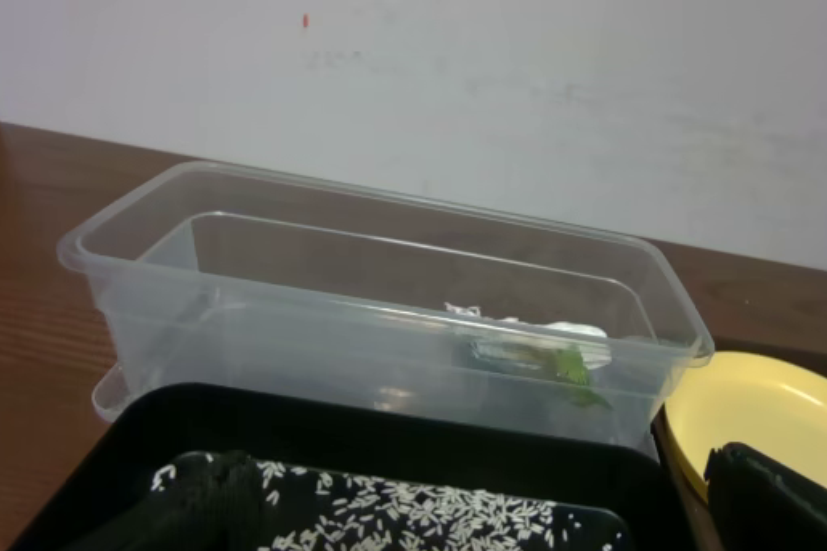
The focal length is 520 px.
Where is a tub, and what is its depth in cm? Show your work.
Position in the image: (382, 306)
Opposite edges: (90, 286), (702, 323)
Size in the image = sqrt((702 - 90)**2 + (323 - 286)**2) = 613 px
Actual size ~ 29.7 cm
Distance from the camera = focal length * actual size / size in the image = 520 * 29.7 / 613 = 25.2 cm
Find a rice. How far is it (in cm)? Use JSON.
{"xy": [403, 492], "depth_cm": 27.0}
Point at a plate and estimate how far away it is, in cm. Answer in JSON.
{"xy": [814, 420], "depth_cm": 37.8}
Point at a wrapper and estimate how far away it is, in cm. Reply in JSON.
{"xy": [549, 354], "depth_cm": 25.0}
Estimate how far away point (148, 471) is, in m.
0.25
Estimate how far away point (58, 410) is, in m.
0.28
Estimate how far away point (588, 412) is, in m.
0.27
